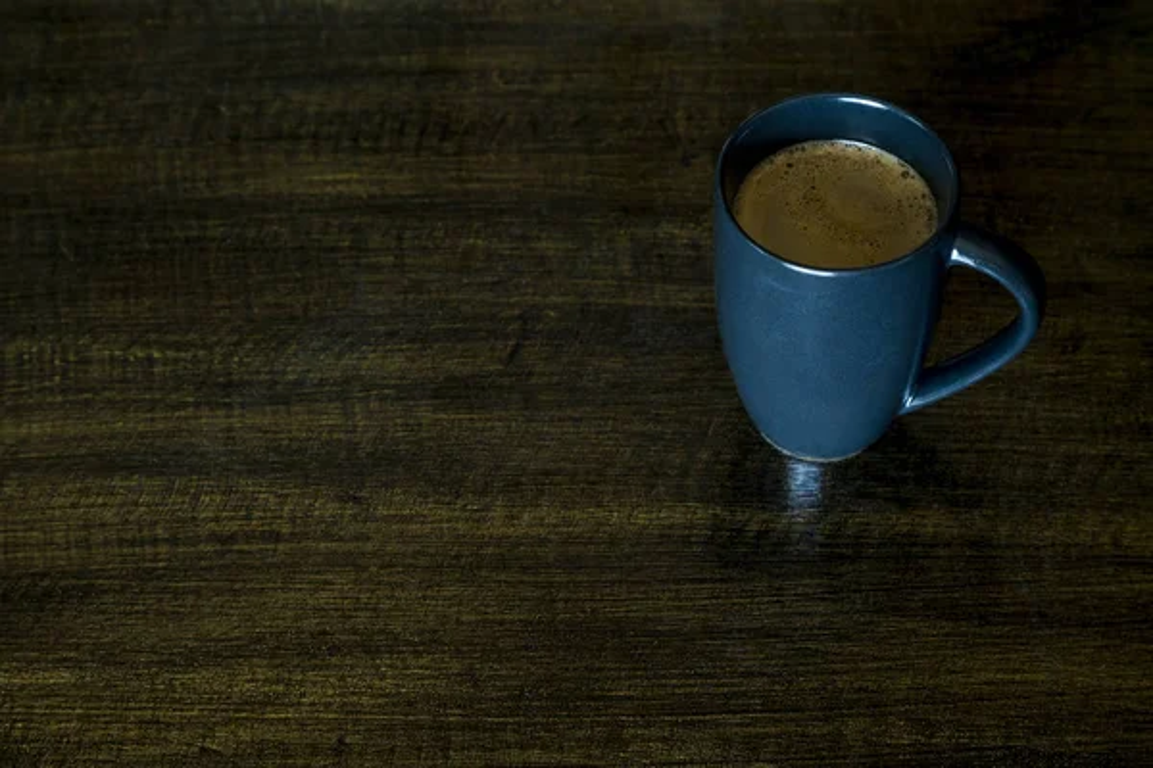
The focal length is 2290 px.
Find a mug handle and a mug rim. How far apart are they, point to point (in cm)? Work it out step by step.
Mug handle: pixel (1005, 338), depth: about 82.9 cm
Mug rim: pixel (854, 100), depth: about 83.7 cm
Difference across the image: about 10.3 cm
Depth difference = 83.7 - 82.9 = 0.8 cm
Straight-line distance = sqrt(difference across the image^2 + depth difference^2) = sqrt(10.3^2 + 0.8^2) = 10.3 cm
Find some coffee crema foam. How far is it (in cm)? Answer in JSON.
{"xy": [836, 206], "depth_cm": 83.9}
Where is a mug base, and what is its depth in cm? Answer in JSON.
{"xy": [806, 456], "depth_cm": 88.7}
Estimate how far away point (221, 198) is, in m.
0.98
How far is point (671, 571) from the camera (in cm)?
85.9
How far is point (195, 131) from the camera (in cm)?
100.7
